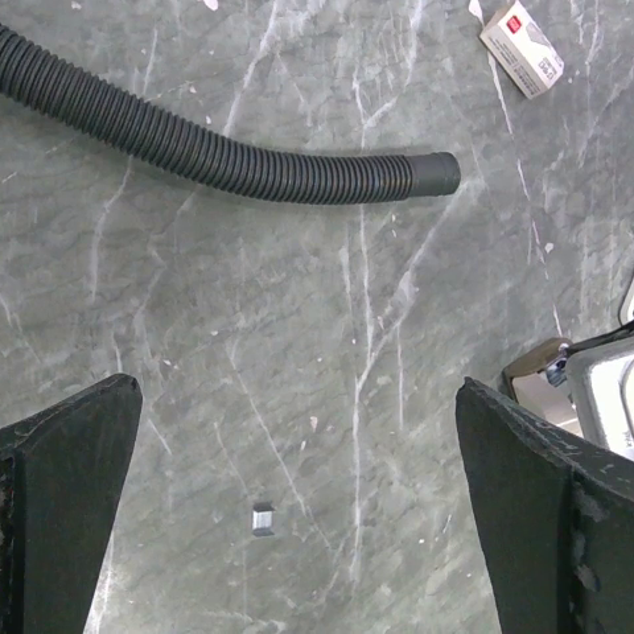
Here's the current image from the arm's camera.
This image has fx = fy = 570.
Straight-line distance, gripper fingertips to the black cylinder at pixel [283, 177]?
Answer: About 0.153 metres.
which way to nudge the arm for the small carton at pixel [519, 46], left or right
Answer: Right.
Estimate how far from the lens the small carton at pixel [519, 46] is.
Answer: About 0.352 metres.
